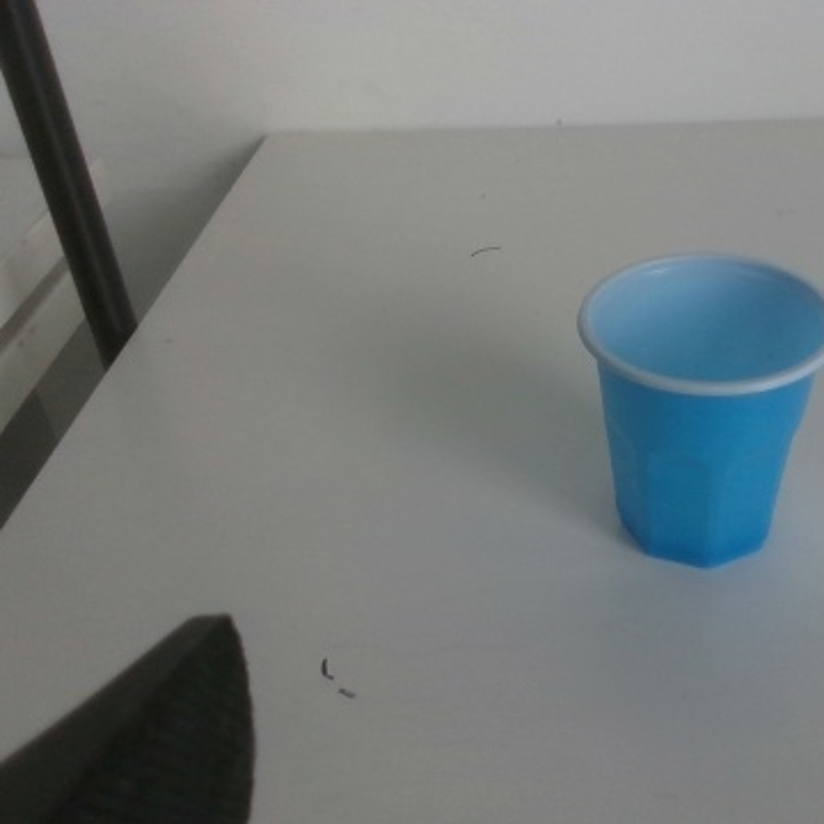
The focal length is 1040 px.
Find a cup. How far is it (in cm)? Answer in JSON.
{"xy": [706, 413], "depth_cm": 28.2}
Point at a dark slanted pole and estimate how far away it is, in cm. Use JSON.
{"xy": [62, 170], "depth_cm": 42.5}
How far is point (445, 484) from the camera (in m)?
0.37
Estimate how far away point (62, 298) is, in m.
0.55
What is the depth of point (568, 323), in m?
0.45
